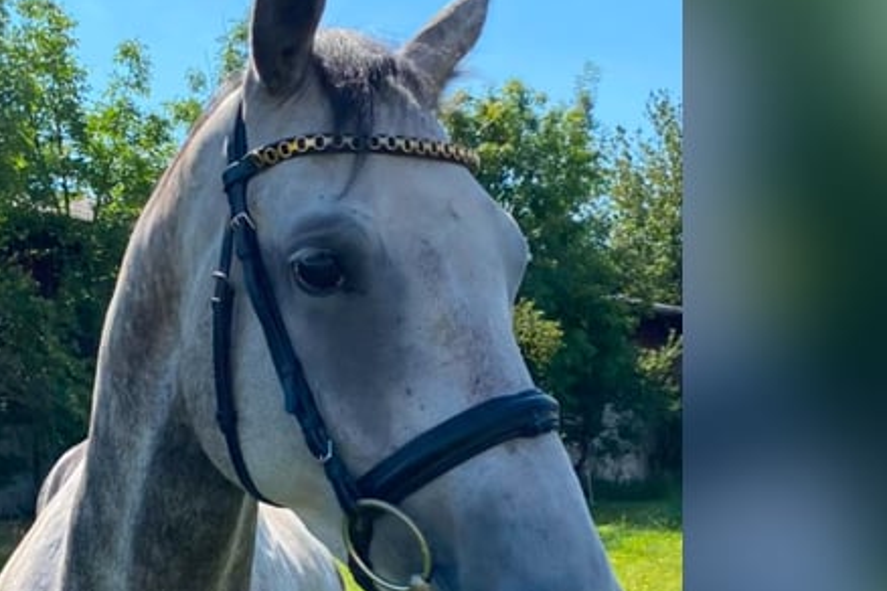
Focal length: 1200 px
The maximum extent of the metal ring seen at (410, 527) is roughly 9.0 centimeters.
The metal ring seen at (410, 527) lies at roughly 100.9 centimeters from the camera.
